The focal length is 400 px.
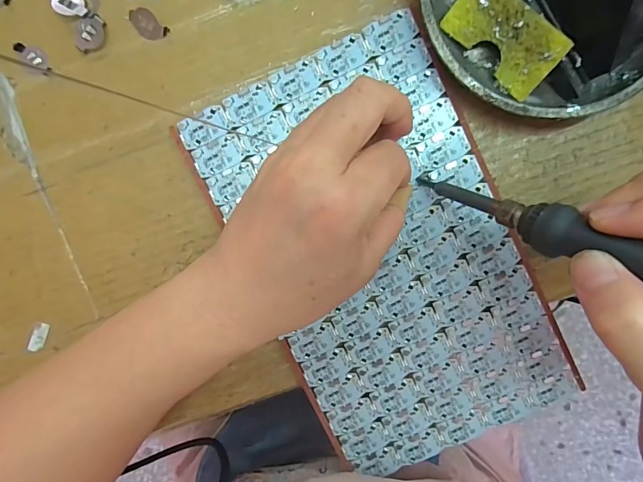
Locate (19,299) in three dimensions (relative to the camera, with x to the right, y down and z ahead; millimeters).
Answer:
(-193, 37, 262)

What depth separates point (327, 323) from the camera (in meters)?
0.247

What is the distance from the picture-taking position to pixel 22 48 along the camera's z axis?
0.240m

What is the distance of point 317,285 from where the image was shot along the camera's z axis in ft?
0.566

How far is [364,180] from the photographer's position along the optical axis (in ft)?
0.535

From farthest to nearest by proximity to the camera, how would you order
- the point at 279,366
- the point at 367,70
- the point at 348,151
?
the point at 279,366
the point at 367,70
the point at 348,151

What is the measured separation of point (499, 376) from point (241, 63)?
0.809 ft

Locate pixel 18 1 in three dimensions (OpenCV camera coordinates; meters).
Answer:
(-0.178, -0.140, 0.237)

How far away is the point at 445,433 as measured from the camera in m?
0.250

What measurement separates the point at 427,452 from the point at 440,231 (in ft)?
0.463

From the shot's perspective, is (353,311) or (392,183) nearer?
(392,183)

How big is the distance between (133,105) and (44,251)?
0.355 feet

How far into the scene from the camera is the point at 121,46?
0.236 metres

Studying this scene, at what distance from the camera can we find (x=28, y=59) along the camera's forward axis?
0.240 m

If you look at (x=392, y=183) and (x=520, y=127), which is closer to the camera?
(x=392, y=183)

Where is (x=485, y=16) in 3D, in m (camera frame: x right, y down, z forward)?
(0.087, -0.119, 0.205)

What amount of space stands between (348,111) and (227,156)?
0.099 metres

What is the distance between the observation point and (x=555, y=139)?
0.230 metres

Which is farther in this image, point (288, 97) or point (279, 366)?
point (279, 366)

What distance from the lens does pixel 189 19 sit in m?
0.232

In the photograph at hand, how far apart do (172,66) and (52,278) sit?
0.498 ft

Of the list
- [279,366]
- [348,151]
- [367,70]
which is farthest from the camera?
[279,366]

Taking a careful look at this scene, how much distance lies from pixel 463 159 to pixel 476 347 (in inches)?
4.51
